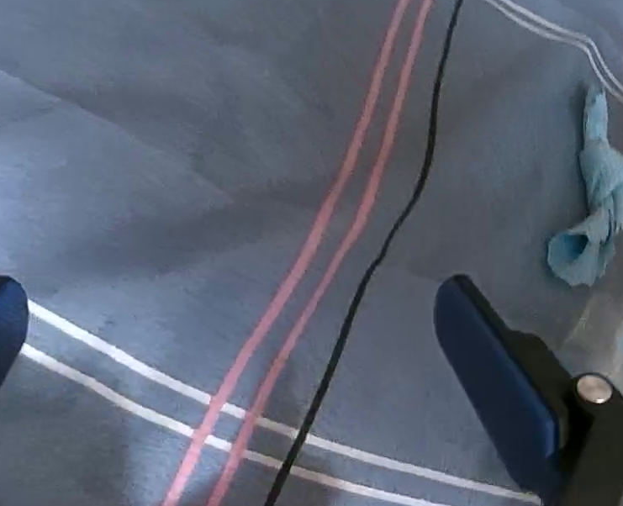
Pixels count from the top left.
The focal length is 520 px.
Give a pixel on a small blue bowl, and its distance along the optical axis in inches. I can't see the small blue bowl here.
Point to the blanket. 165,101
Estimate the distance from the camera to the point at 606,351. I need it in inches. 10.2 inches
